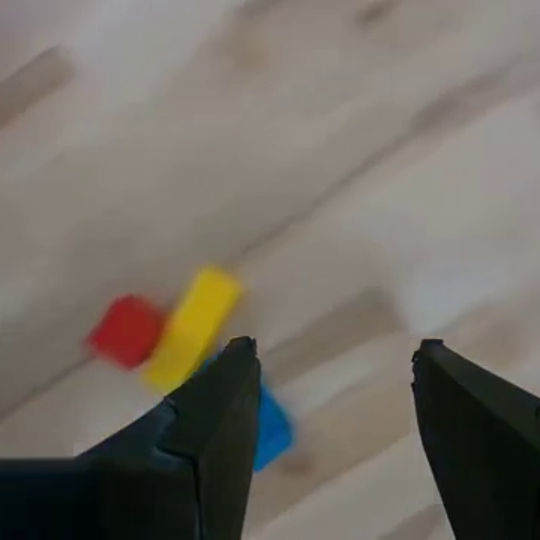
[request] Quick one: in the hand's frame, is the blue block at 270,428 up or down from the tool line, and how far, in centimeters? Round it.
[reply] 12cm down
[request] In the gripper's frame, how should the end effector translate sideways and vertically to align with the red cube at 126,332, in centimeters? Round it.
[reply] 10cm to the left and 6cm down
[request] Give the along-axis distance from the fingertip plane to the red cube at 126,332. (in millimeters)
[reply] 136mm
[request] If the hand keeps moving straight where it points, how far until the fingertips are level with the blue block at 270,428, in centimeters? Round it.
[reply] 13cm
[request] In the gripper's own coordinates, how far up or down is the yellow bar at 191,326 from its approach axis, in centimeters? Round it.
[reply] 6cm down
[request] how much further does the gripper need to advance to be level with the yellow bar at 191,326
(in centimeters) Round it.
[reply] 15cm
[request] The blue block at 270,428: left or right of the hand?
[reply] left
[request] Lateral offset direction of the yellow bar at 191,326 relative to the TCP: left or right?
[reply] left
